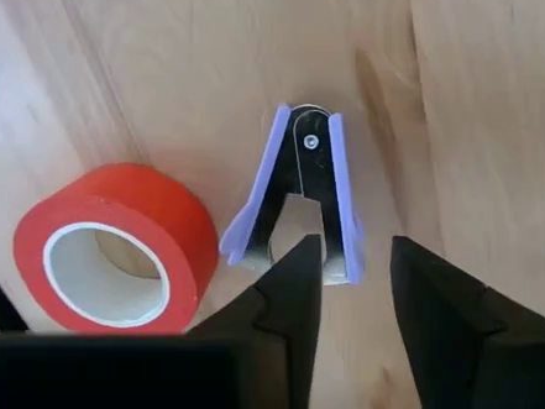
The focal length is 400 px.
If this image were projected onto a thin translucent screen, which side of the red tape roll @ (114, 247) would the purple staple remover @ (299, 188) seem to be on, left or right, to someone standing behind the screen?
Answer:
Left.
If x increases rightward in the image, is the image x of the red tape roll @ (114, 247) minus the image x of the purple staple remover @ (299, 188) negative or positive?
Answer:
Negative.
